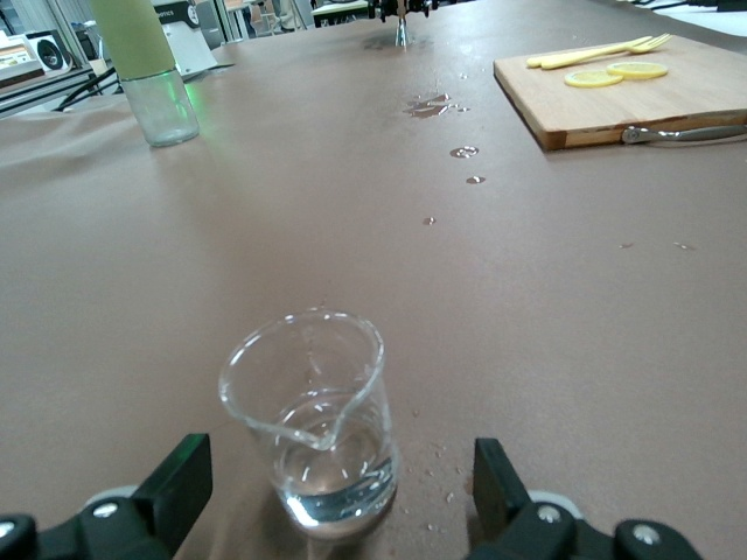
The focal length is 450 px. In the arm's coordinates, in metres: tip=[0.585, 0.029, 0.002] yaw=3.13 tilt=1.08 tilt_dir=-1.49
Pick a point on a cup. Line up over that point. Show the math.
Cup: pixel (311, 420)
Spot straight below the gripper: (346, 446)
Gap right in the picture ≈ -0.017 m
Gap up in the picture ≈ 0.018 m
Picture right, in the arm's axes = (cos(yaw), sin(yaw)) = (cos(3.13), sin(3.13)) = (-1.000, 0.012)
Picture up, in the arm's axes = (-sin(yaw), cos(yaw)) = (-0.012, -1.000)
Move = gap right × picture right + gap up × picture up = -0.017 × (-1.000, 0.012) + 0.018 × (-0.012, -1.000) = (0.017, -0.018) m
Goal = tip + move = (0.585, 0.029) + (0.017, -0.018) = (0.602, 0.011) m
Length of the move = √(0.017² + (-0.018)²) = 0.025 m
Lined up before moving (within 0.02 m)? 0.025 ≥ 0.02, so no
